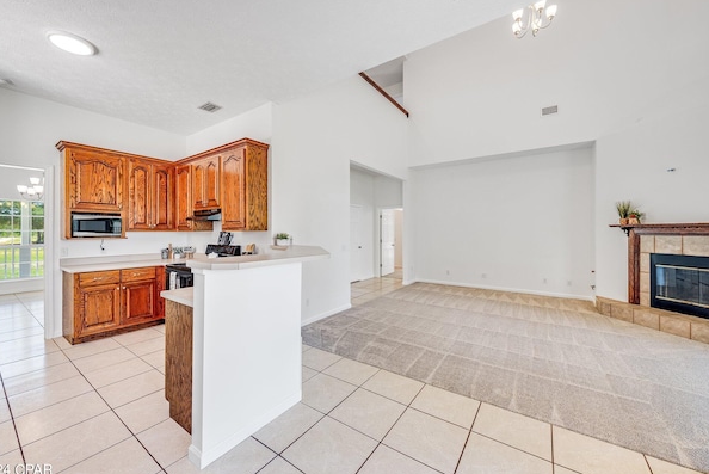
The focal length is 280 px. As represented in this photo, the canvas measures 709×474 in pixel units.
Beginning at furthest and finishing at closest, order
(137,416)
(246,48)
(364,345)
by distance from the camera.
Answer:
(364,345)
(246,48)
(137,416)

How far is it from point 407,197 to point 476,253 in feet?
7.06

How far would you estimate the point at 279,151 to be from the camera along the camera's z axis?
3.61 metres

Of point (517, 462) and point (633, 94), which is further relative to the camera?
point (633, 94)

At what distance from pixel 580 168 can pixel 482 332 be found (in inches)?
166

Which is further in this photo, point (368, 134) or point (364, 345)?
point (368, 134)

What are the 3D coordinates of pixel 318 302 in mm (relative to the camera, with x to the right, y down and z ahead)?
(-564, 1003, 4182)

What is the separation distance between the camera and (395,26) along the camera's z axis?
7.21 feet

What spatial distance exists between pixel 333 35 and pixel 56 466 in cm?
346

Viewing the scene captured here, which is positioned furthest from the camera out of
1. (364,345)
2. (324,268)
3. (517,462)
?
(324,268)

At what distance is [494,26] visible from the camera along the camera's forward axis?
592 cm

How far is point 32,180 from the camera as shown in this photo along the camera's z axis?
5.99m

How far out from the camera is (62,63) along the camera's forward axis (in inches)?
103

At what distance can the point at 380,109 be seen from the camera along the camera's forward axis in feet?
18.8

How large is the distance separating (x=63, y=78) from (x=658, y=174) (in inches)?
312

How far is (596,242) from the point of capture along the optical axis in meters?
4.93

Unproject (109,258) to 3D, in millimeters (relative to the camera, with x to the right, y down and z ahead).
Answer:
(-3594, 316, 3941)

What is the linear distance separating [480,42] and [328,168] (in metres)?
4.74

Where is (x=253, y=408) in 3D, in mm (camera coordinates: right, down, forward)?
(-694, 1178, 1864)

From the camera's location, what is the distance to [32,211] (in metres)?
6.21

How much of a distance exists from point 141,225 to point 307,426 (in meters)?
3.79

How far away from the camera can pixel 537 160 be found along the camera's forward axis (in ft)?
19.6
